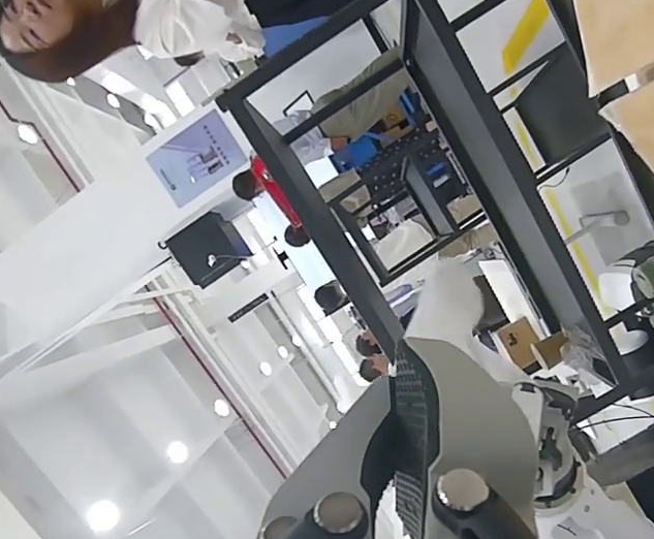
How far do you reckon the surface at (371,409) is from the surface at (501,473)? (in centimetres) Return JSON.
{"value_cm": 3.3}
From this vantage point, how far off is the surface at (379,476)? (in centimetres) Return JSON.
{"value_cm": 9.7}
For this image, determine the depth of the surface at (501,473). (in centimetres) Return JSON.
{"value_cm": 8.3}
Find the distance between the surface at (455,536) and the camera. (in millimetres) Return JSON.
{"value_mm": 71}
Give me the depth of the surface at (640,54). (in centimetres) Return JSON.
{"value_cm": 29.9}
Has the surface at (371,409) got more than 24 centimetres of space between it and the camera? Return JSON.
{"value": false}
